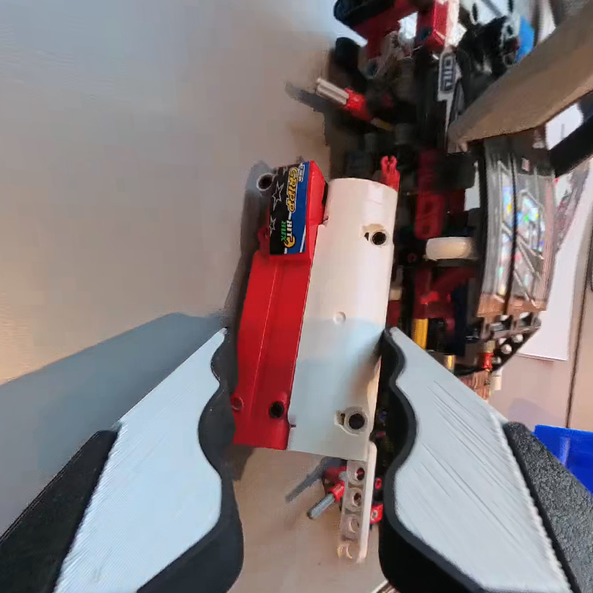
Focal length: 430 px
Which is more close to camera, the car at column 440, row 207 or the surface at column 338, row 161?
The car at column 440, row 207
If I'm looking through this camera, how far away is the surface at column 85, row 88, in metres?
Around 0.135 metres
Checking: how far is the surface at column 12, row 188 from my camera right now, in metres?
Around 0.121 metres
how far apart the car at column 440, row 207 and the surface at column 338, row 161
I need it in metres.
Around 0.057 metres
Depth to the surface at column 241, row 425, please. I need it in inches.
Around 5.6 inches
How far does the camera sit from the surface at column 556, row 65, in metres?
Around 0.138 metres
